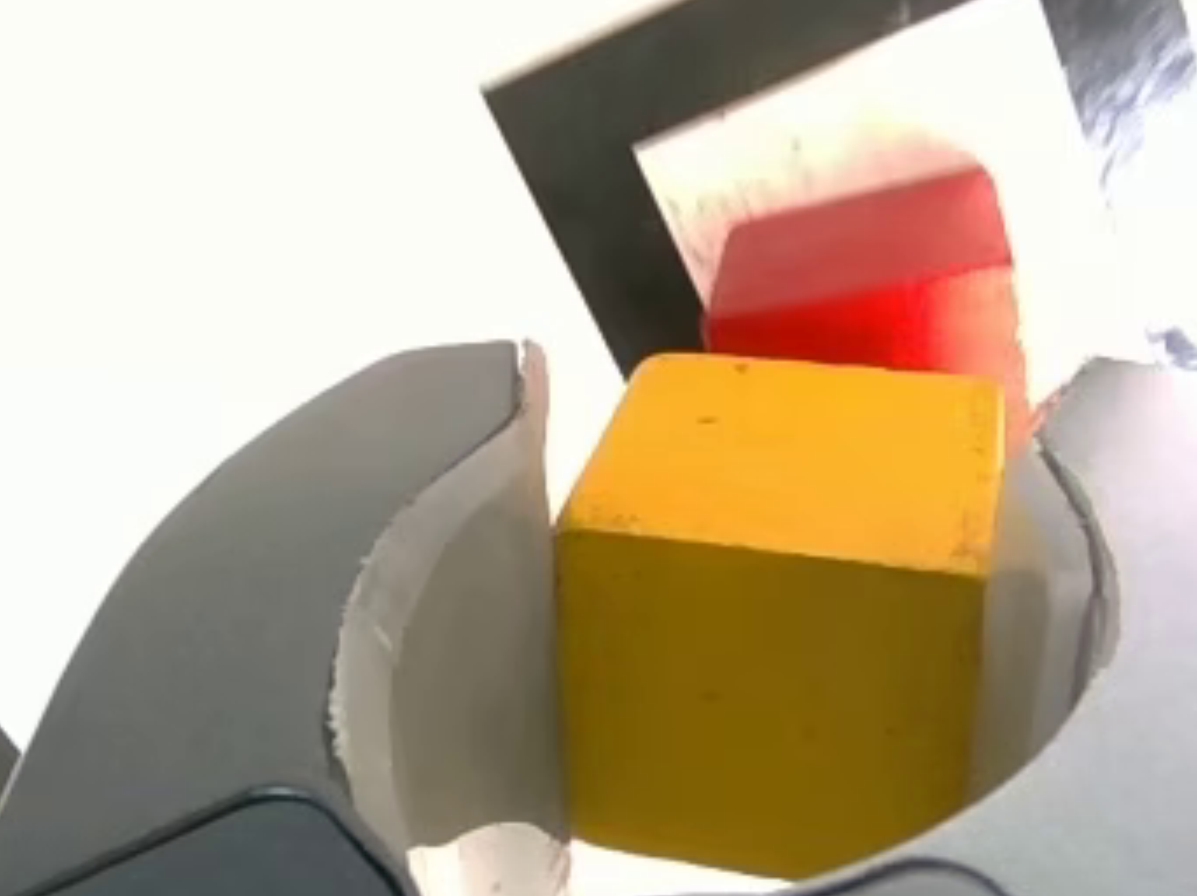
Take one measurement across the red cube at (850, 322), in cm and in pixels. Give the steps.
Physical size ≈ 3.8 cm
Edge pixels: (709, 340), (1011, 303)
Size in the image = √((1011 - 709)² + (340 - 303)²) = 304 px
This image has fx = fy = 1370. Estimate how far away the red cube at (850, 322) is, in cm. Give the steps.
Depth = focal length × physical size / size in the image = 1370 × 3.8 / 304 = 17.1 cm
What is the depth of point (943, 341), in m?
0.171
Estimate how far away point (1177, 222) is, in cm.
20.0
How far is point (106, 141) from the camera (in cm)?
23.0
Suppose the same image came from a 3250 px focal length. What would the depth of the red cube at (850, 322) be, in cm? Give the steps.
Depth = focal length × physical size / size in the image = 3250 × 3.8 / 304 = 40.6 cm
